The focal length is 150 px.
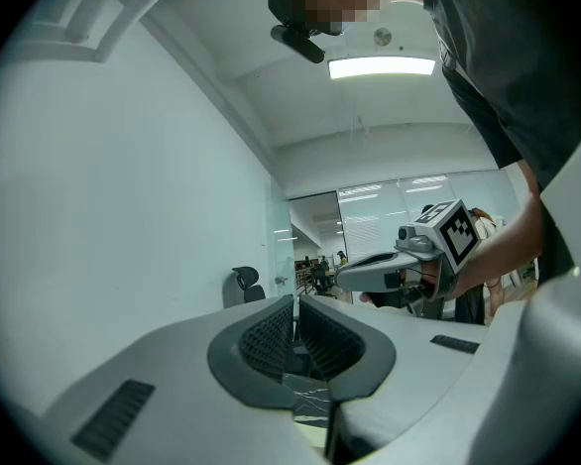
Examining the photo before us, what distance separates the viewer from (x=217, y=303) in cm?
94.4

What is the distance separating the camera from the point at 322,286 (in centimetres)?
368.1

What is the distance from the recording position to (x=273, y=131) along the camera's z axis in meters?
2.276

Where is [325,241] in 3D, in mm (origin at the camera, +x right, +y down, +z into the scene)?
(1050, 270, 4401)

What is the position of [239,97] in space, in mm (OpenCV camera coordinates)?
(-698, -1826, 1548)

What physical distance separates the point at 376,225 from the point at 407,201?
2.197 ft

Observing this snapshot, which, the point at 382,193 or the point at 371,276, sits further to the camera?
the point at 382,193

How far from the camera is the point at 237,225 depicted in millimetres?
1298

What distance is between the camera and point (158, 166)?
24.02 inches

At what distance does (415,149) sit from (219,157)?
2946 mm

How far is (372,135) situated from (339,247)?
10.012 ft

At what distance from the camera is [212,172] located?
1039 millimetres

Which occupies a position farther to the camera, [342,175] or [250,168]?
[342,175]

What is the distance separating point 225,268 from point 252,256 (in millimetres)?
394

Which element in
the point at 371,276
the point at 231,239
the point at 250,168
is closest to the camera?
the point at 371,276

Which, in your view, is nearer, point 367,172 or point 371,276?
point 371,276

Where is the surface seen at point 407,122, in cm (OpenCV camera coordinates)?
(203.8, -189.6, 182.0)

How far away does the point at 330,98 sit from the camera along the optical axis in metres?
1.695

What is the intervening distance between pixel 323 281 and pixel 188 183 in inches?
142.04

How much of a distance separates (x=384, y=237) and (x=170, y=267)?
8.193 ft

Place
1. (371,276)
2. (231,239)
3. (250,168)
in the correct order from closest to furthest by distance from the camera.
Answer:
(371,276) < (231,239) < (250,168)

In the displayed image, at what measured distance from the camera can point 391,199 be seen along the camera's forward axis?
2052 mm

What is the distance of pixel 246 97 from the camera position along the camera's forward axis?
1701 mm
